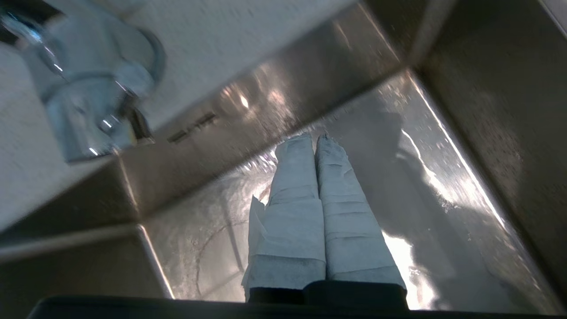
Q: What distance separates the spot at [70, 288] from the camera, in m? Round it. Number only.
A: 0.35
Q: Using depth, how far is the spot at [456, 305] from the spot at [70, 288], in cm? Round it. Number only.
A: 49
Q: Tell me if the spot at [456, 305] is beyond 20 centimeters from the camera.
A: yes
